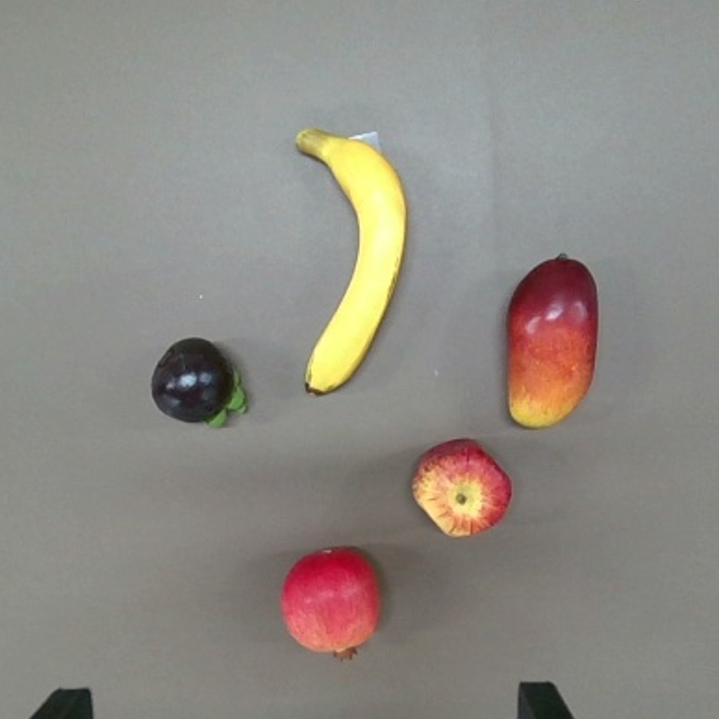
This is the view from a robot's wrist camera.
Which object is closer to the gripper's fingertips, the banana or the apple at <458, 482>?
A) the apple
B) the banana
A
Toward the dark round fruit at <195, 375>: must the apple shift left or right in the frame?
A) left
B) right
A
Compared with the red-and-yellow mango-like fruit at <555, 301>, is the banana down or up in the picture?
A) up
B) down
A
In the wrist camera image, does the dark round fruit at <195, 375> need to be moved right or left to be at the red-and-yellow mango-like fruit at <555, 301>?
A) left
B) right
B
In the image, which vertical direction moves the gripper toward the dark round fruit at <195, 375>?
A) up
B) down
A
